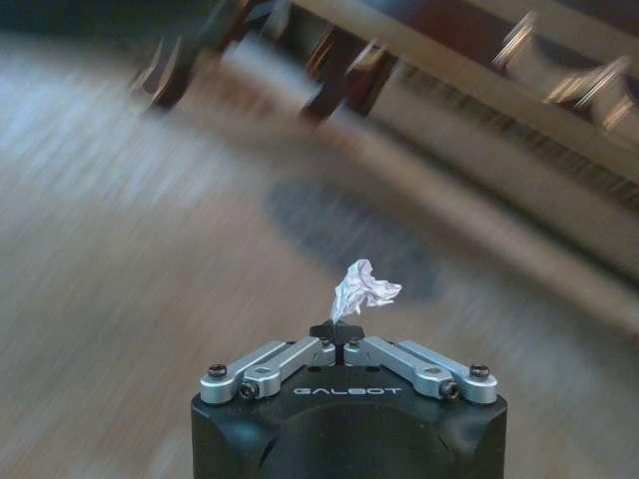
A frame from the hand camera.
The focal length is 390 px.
1. the spot at [313, 105] further than 2 meters from cam
Yes or no?
No.
2. The spot at [70, 404] vs the spot at [578, 96]: is the first one farther from the camera? Yes or no?
No.
3. What is the depth value of the spot at [80, 400]? Roughly is fine.
0.33 meters.
4. Would the spot at [522, 90] be more than 1 meter from the camera in this shot? Yes or no?
No.
5. From this vantage point, how far off is the spot at [528, 110]? Roughly is fine.
0.52 meters.
6. What's the 3D distance the spot at [578, 96] to the spot at [313, 105]? Roughly is fine.
0.99 meters.
